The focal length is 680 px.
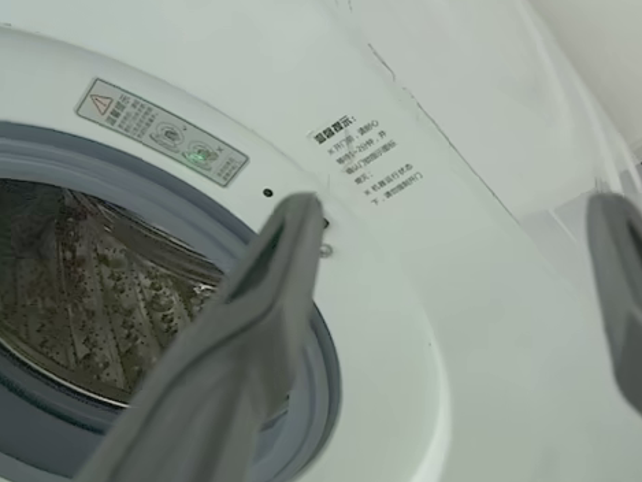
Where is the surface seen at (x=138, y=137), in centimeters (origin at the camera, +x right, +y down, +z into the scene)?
(-9.1, -5.4, 36.1)

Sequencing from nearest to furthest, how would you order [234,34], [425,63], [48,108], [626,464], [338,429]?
[234,34] < [425,63] < [48,108] < [626,464] < [338,429]

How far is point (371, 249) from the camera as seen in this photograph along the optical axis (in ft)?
1.21

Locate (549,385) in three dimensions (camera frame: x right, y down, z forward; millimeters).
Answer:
(131, 84, 382)

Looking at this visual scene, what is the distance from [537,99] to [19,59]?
35.0cm

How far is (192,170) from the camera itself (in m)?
0.37

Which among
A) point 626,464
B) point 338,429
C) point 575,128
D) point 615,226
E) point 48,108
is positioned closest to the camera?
point 615,226

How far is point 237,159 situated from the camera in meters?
0.35

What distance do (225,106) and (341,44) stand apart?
63 millimetres

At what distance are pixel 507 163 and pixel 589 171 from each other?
0.668 ft

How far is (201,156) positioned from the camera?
14.14 inches

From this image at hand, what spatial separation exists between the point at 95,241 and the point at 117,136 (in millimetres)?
544

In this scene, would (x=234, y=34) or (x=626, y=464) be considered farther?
(x=626, y=464)

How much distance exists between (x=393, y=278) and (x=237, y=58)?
0.15 meters

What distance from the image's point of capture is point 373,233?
0.34 meters

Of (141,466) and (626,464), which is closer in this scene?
(141,466)

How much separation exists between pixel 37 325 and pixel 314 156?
0.55 metres

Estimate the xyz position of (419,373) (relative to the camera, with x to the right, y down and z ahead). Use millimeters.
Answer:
(61, 81, 422)

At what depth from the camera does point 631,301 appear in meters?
0.08

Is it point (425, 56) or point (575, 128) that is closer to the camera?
point (425, 56)

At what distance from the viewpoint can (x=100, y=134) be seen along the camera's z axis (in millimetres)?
366

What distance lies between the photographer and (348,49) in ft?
0.94

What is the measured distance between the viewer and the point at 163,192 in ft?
1.24
